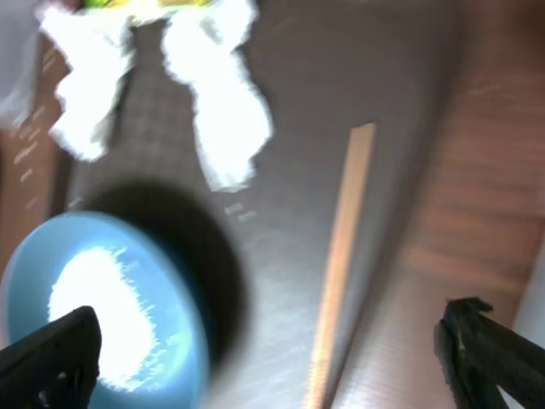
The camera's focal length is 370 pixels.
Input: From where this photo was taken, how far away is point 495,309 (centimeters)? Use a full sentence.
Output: From the viewpoint of this photo, point 495,309 is 23.2 centimeters away.
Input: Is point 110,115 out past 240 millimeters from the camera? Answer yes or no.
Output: yes
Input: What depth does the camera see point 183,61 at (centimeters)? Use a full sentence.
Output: Point 183,61 has a depth from the camera of 28.0 centimeters.
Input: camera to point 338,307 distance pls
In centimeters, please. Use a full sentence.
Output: The depth of point 338,307 is 26.2 centimeters.
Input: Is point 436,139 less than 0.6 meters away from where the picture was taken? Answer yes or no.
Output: yes
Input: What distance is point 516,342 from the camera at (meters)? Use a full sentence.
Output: Relative to the camera, point 516,342 sits at a depth of 0.074 meters.
